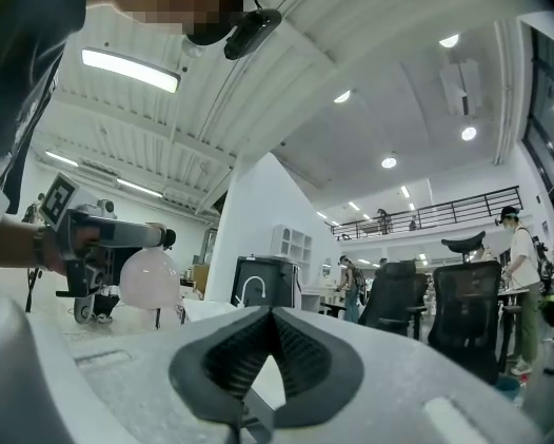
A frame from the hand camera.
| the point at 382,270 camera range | 1.35 m |
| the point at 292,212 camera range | 3.76 m |
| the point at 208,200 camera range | 3.69 m |
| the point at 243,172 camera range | 2.09 m |
